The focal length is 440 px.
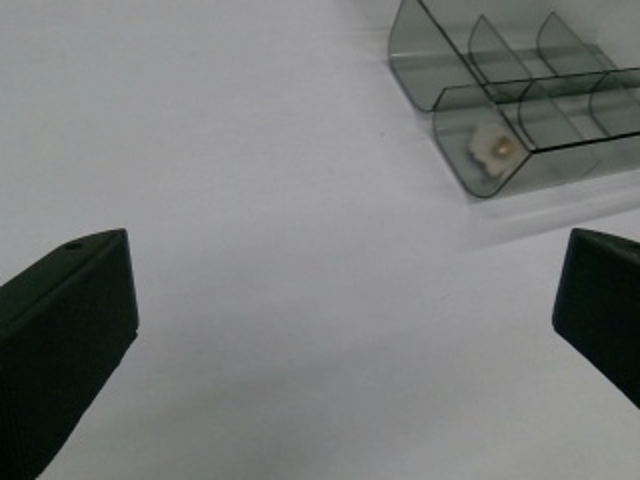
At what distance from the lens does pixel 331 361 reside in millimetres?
166

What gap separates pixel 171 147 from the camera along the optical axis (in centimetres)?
20.4

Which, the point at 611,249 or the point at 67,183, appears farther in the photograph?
the point at 67,183

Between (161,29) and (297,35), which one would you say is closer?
(161,29)

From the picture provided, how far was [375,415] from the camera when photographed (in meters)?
0.158

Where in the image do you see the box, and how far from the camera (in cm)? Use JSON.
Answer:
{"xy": [581, 101], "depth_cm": 27.5}

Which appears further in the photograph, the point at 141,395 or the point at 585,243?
the point at 141,395

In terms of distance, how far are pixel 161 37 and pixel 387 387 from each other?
0.218 meters

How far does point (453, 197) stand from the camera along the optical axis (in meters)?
0.221

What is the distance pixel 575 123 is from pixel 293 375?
0.773 feet

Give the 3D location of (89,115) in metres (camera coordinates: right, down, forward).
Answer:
(-0.110, -0.059, 0.204)

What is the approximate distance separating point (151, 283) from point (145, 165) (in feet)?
0.194

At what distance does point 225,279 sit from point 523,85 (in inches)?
7.70

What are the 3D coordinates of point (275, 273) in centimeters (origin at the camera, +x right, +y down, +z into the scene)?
(-1.9, 1.4, 18.0)

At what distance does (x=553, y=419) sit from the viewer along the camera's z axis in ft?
0.559

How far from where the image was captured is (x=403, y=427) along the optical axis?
15.8 centimetres

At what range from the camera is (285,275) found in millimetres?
181

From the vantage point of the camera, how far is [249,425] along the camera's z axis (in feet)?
0.489
